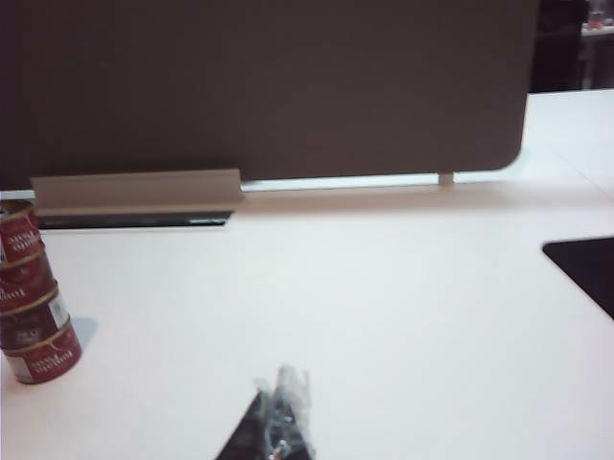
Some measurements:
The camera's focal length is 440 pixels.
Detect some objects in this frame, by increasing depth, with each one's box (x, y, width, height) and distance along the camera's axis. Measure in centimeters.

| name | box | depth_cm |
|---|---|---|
| red tin can | [0, 200, 44, 64] | 32.4 |
| red tin can | [0, 251, 57, 63] | 33.2 |
| red tin can | [0, 288, 68, 62] | 34.2 |
| red tin can | [4, 320, 78, 63] | 35.8 |
| black mat | [543, 238, 71, 81] | 44.5 |
| dark grey divider panel | [0, 0, 536, 189] | 65.0 |
| dark grey divider panel | [0, 2, 29, 189] | 78.0 |

